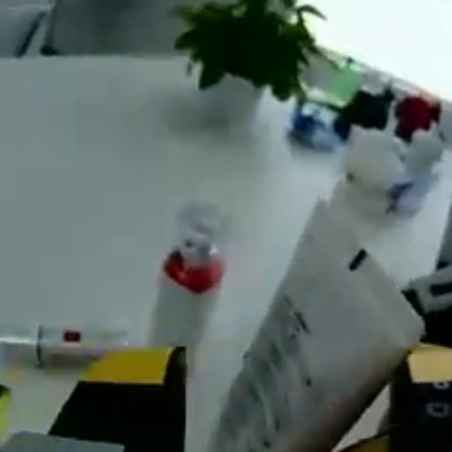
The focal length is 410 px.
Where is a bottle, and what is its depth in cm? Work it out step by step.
Position in the image: (190, 276)
Edge pixels: (159, 271), (219, 286)
Size in the image = sqrt((219 - 159)^2 + (286 - 271)^2) = 62 px
Real size ≈ 4.5 cm
Depth = focal length * real size / size in the image = 410 * 4.5 / 62 = 29.8 cm
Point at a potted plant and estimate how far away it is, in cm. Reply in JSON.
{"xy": [249, 46], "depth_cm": 89.6}
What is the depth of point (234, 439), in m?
0.120
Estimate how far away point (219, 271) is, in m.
0.294
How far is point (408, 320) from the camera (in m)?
0.085
